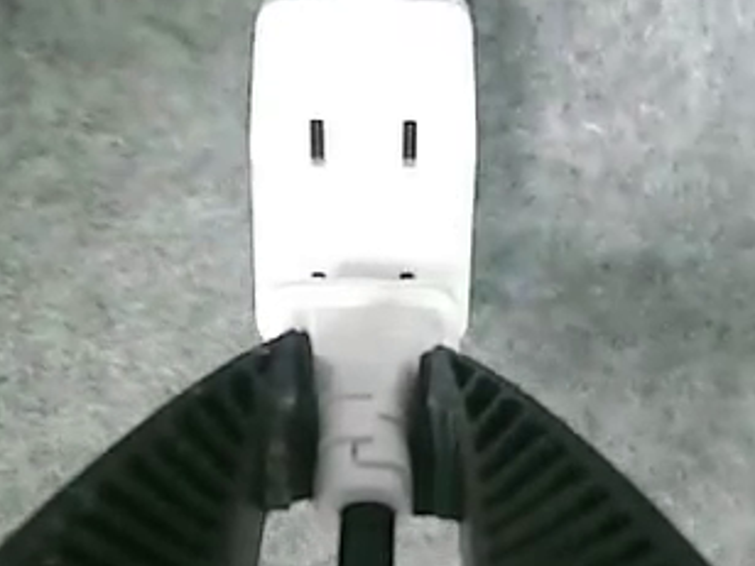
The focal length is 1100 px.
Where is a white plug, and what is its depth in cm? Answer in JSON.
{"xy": [364, 52], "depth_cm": 13.6}
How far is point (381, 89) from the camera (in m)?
0.137
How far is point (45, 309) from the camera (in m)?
0.174
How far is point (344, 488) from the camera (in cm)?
12.0
